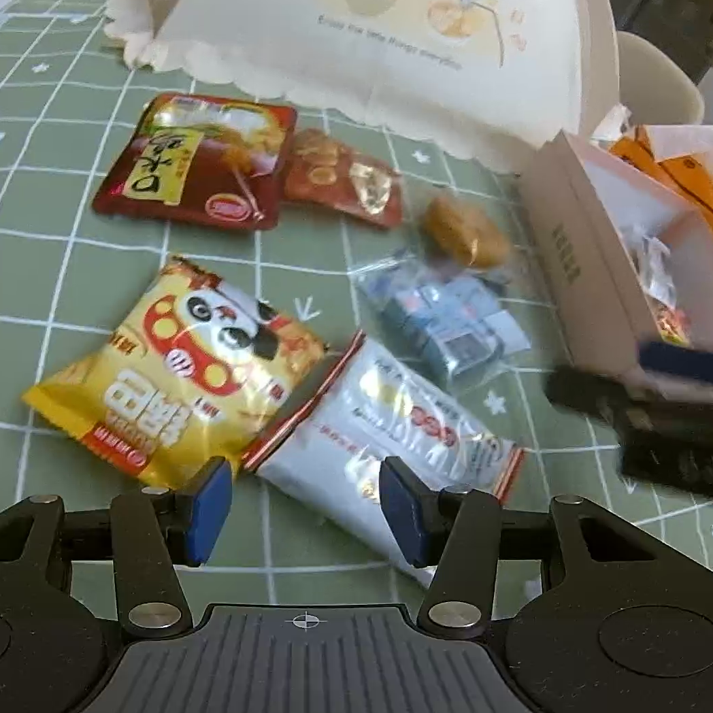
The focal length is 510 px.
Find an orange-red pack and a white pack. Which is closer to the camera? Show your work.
Orange-red pack: at (343, 178), depth ≈ 29.0 cm
White pack: at (384, 433), depth ≈ 20.0 cm
Compare the depths: 20.0 < 29.0
Closer: white pack
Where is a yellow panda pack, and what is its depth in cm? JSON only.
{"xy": [180, 386], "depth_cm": 18.2}
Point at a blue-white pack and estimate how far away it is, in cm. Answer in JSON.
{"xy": [452, 321], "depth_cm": 25.2}
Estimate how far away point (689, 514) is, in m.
0.26
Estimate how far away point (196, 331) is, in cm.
19.8
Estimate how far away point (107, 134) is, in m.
0.28
